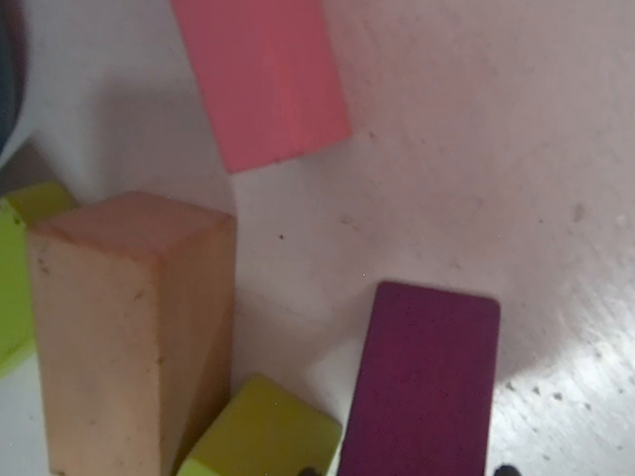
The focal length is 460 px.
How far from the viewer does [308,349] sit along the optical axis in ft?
0.414

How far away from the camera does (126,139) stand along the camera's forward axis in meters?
0.125

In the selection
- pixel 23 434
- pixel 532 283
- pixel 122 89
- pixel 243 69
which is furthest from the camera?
pixel 23 434

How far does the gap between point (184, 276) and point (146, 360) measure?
0.058 ft

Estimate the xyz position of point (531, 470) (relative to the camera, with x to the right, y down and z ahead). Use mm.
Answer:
(58, 58, 113)

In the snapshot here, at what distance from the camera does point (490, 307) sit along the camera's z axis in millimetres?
98

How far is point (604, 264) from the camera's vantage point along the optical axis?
0.091 m

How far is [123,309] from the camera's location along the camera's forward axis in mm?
102

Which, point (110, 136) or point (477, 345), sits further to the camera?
point (110, 136)

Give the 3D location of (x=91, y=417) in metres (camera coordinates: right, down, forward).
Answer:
(-0.049, 0.038, 0.115)

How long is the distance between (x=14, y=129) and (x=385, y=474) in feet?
0.397

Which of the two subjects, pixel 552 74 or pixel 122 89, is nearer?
pixel 552 74

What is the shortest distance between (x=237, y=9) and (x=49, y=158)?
0.274 feet

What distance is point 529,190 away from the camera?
92mm

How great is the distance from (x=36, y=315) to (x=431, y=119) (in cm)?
9.2

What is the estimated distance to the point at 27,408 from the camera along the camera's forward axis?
0.173m

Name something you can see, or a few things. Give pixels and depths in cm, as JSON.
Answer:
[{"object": "lime cube", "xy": [241, 474], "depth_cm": 10.7}, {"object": "purple brick", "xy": [418, 447], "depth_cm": 8.3}, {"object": "bare-wood block", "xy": [122, 342], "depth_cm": 10.5}]

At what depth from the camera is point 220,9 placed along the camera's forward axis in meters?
0.075
